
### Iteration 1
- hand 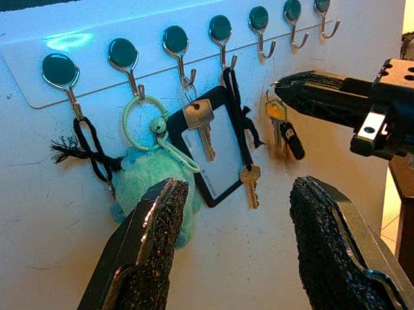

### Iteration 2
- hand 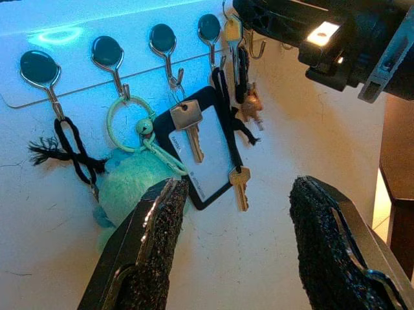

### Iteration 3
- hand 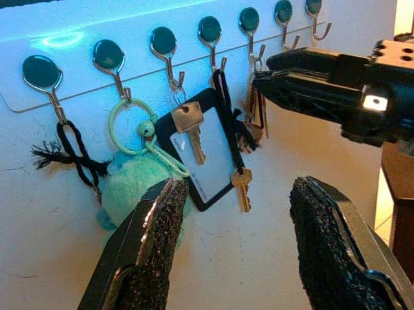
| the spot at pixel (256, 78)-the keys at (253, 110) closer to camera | the spot at pixel (256, 78) |
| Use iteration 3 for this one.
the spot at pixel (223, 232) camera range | 28cm |
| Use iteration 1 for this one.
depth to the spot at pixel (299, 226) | 10cm |
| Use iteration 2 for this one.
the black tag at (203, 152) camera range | 24cm |
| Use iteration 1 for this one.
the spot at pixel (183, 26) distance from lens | 21cm |
